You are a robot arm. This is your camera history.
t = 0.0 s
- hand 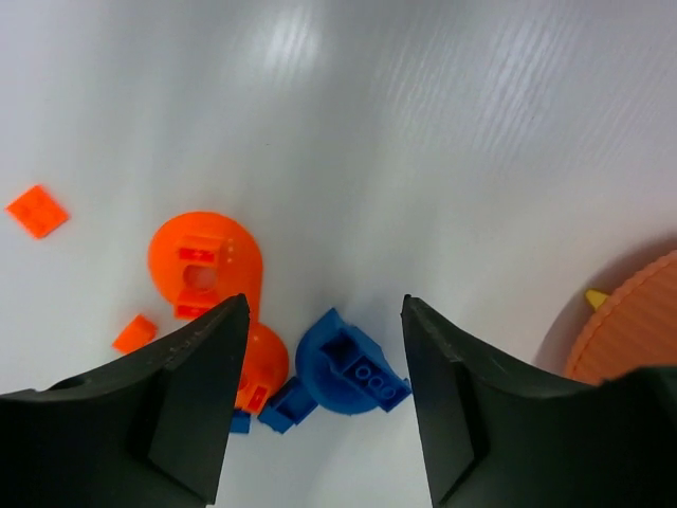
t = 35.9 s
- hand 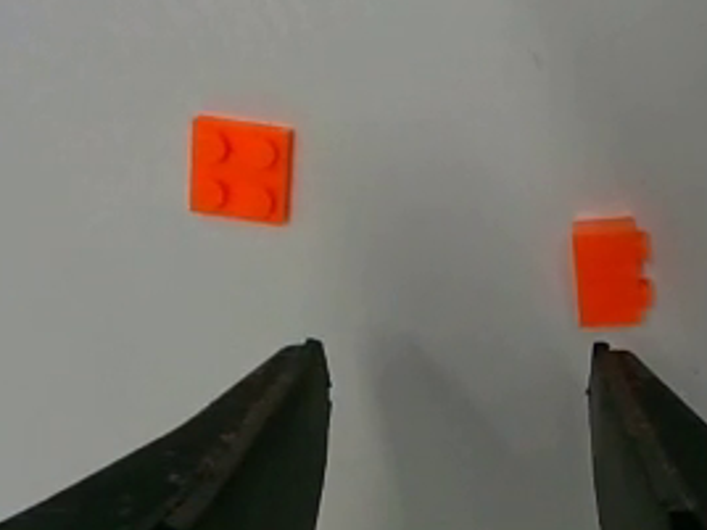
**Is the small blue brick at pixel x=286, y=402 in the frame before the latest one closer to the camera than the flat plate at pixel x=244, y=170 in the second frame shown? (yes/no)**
No.

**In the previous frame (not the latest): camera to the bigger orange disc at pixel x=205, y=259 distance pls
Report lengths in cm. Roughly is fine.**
Roughly 16 cm.

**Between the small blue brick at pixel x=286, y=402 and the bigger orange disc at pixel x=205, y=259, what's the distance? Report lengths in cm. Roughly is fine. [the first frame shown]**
Roughly 8 cm.

